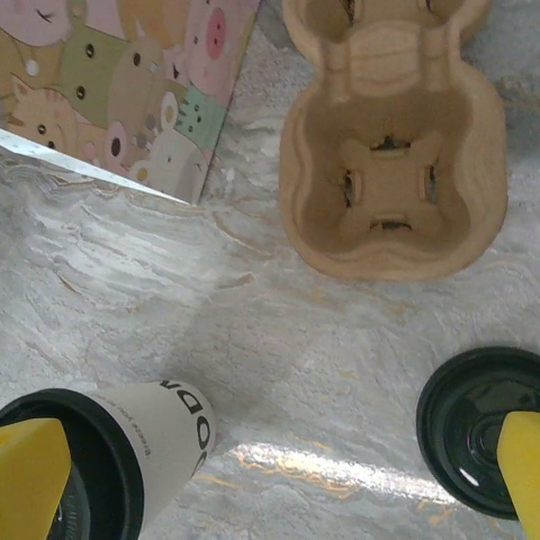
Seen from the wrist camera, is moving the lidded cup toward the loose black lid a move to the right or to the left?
right
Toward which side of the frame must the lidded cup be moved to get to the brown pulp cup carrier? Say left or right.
right
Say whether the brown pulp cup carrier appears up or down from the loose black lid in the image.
up
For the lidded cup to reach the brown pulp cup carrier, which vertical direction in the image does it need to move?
up
